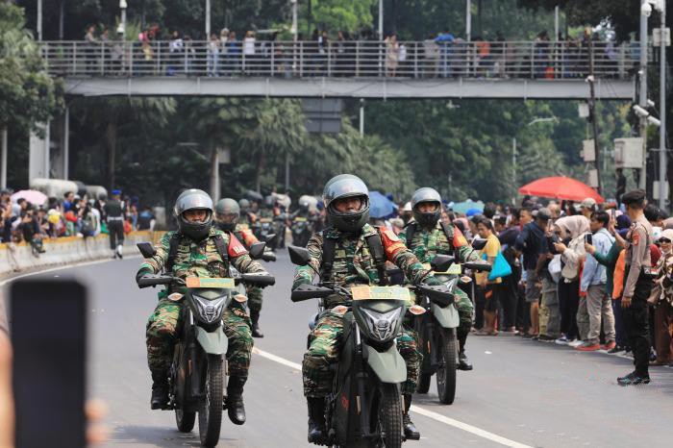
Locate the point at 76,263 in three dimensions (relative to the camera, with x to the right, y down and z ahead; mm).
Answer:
(-6824, 1047, 41312)

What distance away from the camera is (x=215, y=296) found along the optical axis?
9.35m

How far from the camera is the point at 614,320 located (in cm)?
1833

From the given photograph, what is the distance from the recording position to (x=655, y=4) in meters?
35.0

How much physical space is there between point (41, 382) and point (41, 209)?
4095 centimetres

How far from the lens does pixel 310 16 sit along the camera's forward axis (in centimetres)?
7031

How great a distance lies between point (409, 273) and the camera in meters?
8.62

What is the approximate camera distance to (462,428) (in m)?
10.6

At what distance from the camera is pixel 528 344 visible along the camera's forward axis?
62.7 feet

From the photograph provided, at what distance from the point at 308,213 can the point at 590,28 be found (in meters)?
14.0

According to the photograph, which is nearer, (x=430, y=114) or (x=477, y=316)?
(x=477, y=316)

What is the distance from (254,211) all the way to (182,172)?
15.7 meters

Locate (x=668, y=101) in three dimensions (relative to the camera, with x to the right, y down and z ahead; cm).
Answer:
(935, -345, 4431)

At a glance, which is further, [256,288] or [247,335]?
[256,288]

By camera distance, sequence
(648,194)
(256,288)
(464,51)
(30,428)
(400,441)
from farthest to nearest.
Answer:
(464,51)
(648,194)
(256,288)
(400,441)
(30,428)

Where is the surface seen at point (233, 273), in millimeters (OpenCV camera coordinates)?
(-757, 363, 11539)

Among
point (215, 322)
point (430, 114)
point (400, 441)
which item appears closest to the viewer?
point (400, 441)

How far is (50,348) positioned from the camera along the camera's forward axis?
3.52 ft

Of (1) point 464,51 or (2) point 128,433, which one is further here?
(1) point 464,51

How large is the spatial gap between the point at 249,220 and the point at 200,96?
9.72 meters

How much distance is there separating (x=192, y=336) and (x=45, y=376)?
8345 mm

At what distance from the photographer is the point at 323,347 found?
807cm

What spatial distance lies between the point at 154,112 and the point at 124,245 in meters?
16.6
